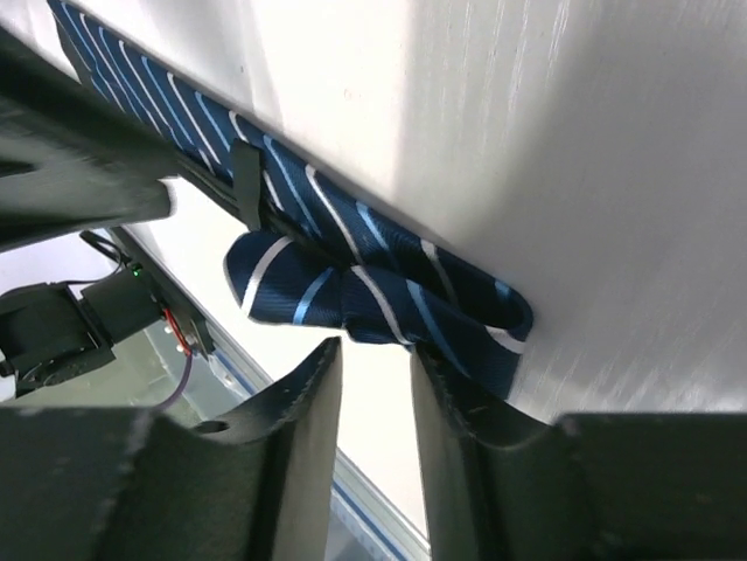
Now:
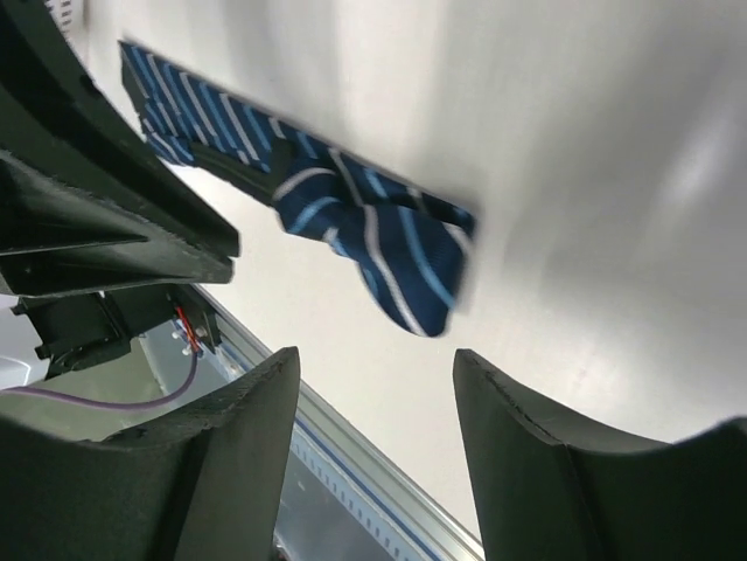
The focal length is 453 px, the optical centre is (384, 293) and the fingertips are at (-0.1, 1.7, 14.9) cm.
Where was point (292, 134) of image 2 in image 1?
[257, 138]
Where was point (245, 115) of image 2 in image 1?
[198, 102]
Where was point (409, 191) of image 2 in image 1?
[422, 244]
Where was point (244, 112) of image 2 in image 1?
[196, 99]
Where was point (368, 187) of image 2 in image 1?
[362, 231]
